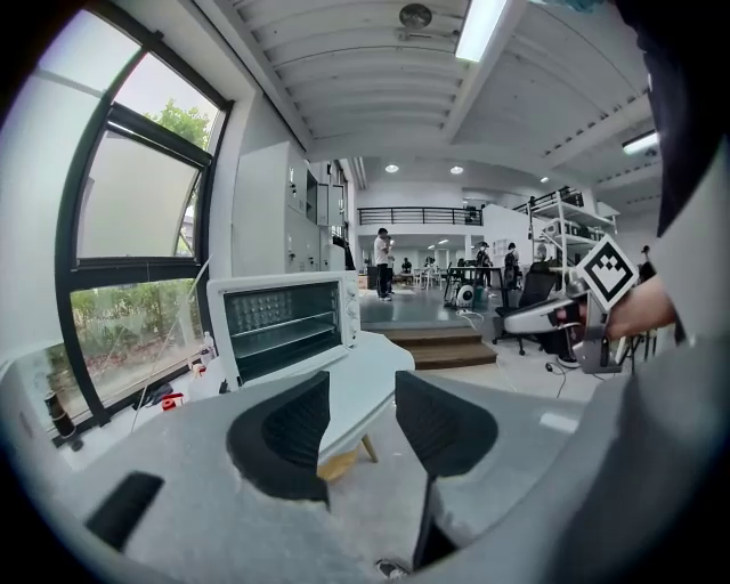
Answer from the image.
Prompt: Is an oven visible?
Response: yep

